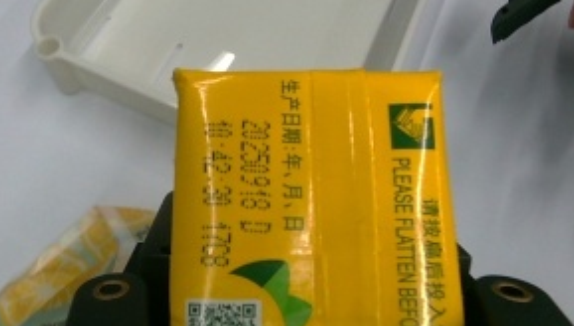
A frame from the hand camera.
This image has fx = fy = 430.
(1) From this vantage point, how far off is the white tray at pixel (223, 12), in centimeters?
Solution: That's 30.7 cm.
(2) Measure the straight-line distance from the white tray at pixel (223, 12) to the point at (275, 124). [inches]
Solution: The distance is about 10.2 in.
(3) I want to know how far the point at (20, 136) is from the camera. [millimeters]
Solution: I'd say 249 mm.
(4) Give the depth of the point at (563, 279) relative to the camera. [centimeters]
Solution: Looks like 25.2 cm.
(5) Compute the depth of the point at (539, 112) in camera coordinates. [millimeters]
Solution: Approximately 297 mm.
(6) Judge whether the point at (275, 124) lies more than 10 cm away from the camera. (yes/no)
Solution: No
